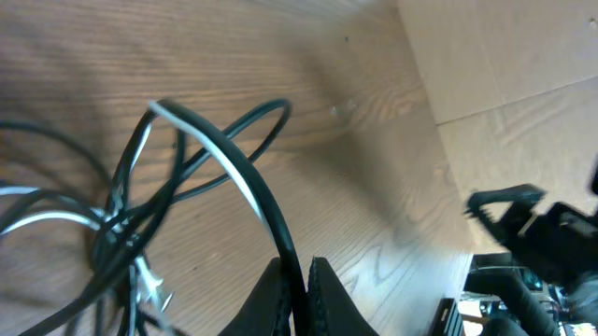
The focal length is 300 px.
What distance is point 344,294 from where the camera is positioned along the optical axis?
2.80 inches

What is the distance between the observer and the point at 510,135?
787 millimetres

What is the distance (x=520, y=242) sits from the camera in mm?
289

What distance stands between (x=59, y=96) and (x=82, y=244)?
0.097 m

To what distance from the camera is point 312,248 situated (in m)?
0.351

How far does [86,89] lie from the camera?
20.8 cm

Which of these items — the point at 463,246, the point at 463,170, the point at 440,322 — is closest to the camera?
the point at 440,322

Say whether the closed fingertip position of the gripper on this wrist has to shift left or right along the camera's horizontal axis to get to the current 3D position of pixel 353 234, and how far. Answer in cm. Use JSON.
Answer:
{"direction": "right", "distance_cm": 7.3}

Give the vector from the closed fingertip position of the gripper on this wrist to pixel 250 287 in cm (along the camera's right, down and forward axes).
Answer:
(-4.5, 7.4, 18.0)

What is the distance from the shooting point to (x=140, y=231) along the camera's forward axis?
216mm

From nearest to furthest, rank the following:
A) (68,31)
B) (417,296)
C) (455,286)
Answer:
(68,31) < (417,296) < (455,286)

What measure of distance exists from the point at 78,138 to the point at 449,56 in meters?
0.873

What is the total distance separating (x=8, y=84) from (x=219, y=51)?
174 millimetres

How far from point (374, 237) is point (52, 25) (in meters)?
0.432

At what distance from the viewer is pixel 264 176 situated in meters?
0.319

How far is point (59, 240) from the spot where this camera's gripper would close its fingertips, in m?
0.167

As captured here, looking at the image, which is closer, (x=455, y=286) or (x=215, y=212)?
(x=215, y=212)

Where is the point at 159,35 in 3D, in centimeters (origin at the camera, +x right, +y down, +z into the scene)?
(-12.4, -11.6, 26.1)

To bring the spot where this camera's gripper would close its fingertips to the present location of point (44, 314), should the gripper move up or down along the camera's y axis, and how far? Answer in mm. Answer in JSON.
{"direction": "down", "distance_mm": 47}

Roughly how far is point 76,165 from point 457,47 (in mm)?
885

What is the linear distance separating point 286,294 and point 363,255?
1.231 feet

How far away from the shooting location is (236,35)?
0.335 metres

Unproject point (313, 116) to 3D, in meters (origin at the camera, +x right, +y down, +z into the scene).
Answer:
(0.016, -0.071, 0.413)

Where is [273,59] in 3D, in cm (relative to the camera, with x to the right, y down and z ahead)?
(-3.5, -13.6, 37.5)

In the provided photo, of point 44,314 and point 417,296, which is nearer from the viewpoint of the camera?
point 44,314

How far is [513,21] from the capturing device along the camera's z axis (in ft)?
2.361

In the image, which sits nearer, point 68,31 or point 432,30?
point 68,31
